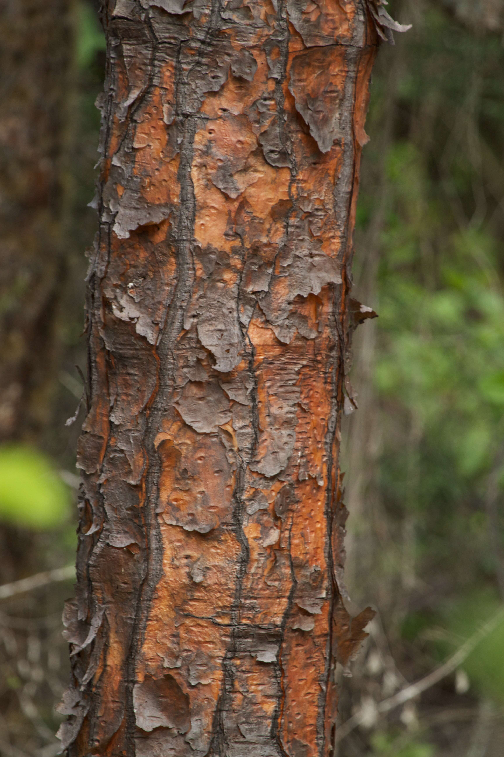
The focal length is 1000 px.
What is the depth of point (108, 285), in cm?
77.9
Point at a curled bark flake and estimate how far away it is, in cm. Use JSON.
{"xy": [320, 92], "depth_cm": 76.9}
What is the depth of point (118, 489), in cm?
78.0
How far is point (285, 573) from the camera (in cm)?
77.8
